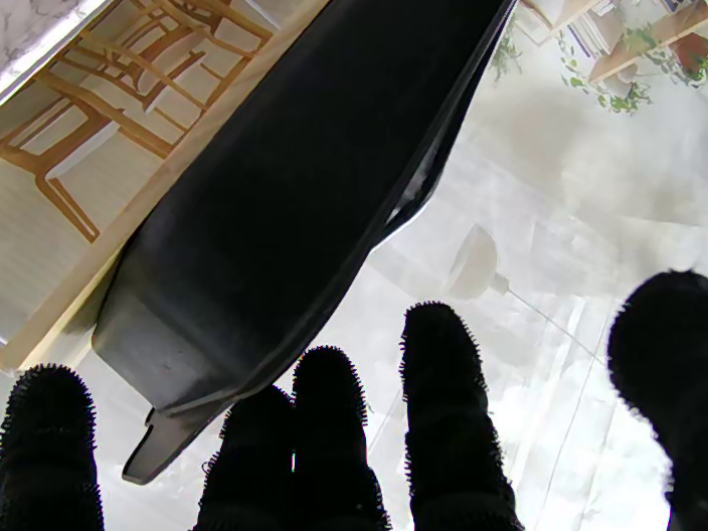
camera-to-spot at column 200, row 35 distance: 84.1 centimeters
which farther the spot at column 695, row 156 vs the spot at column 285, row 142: The spot at column 695, row 156
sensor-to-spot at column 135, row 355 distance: 17.0 centimeters
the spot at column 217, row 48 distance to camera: 84.6 centimeters
